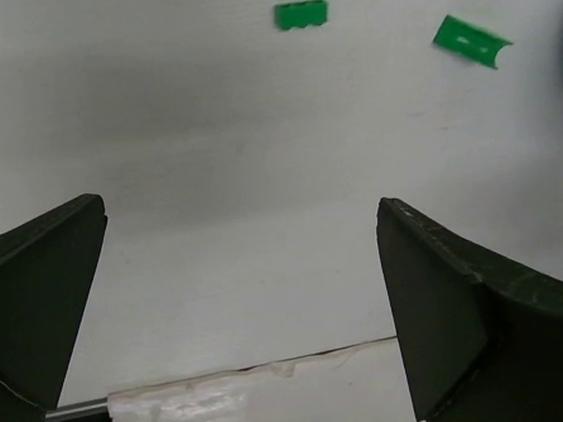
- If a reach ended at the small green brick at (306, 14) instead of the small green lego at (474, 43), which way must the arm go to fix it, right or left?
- Right
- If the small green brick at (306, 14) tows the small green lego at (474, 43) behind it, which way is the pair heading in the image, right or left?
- Left
